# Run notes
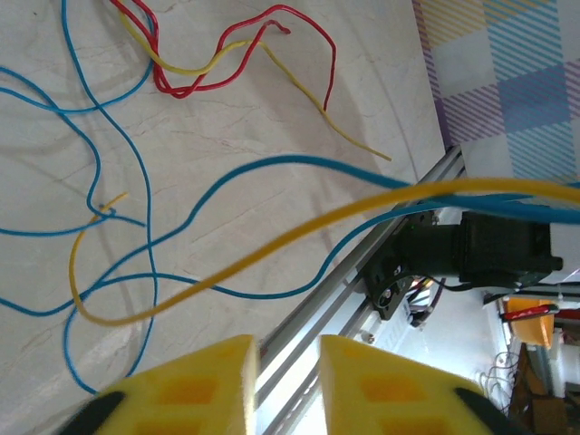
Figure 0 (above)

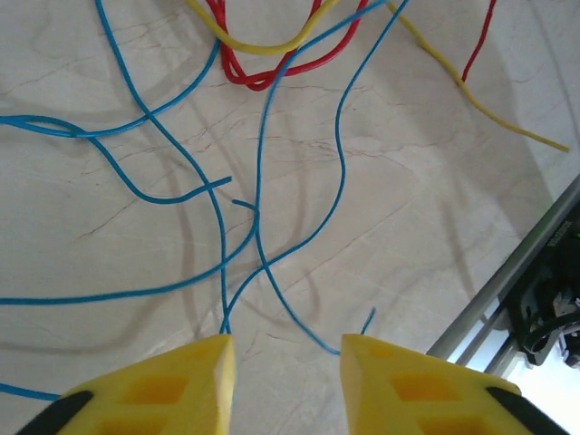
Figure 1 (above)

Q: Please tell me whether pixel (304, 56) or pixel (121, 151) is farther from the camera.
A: pixel (304, 56)
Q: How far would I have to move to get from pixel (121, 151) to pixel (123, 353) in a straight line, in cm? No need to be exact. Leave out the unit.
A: 7
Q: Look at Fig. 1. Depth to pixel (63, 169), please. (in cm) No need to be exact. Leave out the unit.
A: 12
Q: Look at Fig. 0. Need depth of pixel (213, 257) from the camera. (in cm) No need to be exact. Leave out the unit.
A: 24
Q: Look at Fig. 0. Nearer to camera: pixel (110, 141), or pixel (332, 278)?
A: pixel (110, 141)
